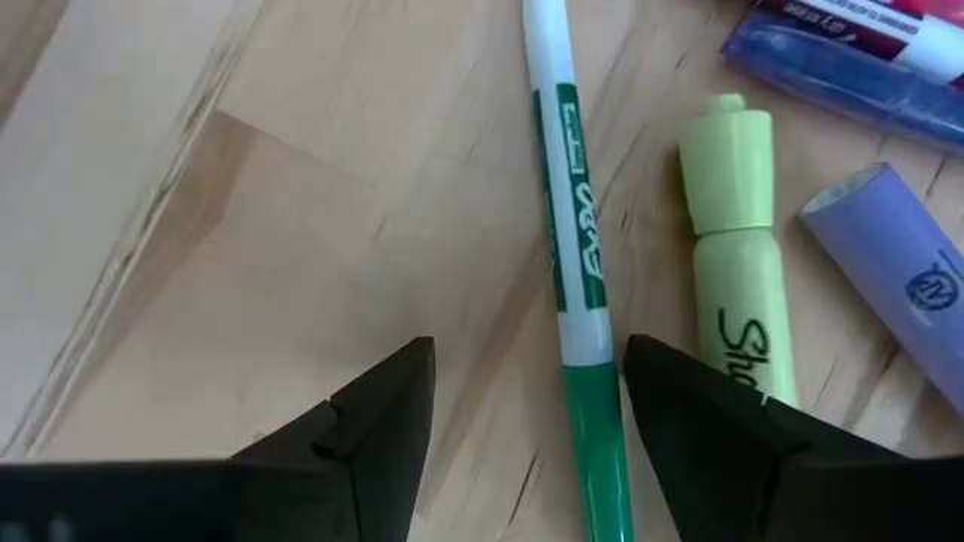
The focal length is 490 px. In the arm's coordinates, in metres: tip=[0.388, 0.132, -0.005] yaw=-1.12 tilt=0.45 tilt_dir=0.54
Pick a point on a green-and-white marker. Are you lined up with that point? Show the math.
Green-and-white marker: pixel (573, 301)
Where the gripper would land: (538, 354)
Gap right in the image ≈ 0.007 m
Gap up in the image ≈ 0.011 m
Image right, in the arm's axes = (cos(yaw), sin(yaw)) = (cos(-1.12), sin(-1.12)) = (0.436, -0.900)
Image up, in the arm's axes = (-sin(yaw), cos(yaw)) = (0.900, 0.436)
Move = gap right × image right + gap up × image up = 0.007 × (0.436, -0.900) + 0.011 × (0.900, 0.436) = (0.013, -0.002) m
Target = tip + move = (0.388, 0.132) + (0.013, -0.002) = (0.401, 0.130) m
Length of the move = √(0.013² + (-0.002)²) = 0.013 m
Lined up (within 0.02 m)? 0.013 < 0.02, so yes
